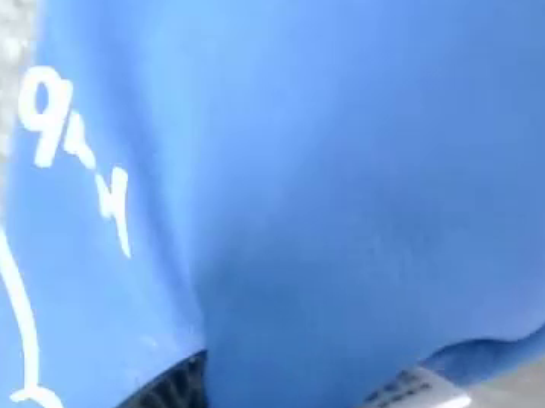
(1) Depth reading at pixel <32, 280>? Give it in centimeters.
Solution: About 18.8 cm
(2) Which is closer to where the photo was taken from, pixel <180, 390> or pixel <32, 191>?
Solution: Pixel <180, 390>
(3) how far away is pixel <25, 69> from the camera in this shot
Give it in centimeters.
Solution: About 18.2 cm
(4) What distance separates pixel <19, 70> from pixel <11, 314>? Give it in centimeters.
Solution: About 6.6 cm
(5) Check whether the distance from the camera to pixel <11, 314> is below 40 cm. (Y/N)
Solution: Y
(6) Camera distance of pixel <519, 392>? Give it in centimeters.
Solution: About 19.9 cm
